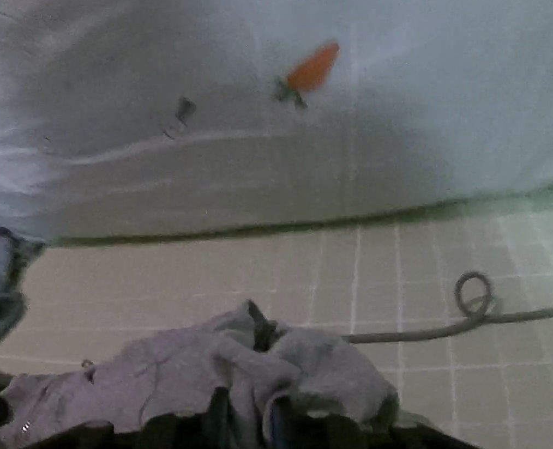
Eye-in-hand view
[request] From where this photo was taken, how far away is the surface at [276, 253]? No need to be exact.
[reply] The surface at [276, 253] sits about 43cm away.
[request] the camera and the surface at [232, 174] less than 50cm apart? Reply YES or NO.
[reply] YES.
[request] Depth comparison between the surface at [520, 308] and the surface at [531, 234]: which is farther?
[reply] Looks like the surface at [531, 234].
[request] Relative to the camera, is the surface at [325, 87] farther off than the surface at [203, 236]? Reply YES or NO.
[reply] NO.
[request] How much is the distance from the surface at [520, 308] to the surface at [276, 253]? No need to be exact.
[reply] approx 25cm
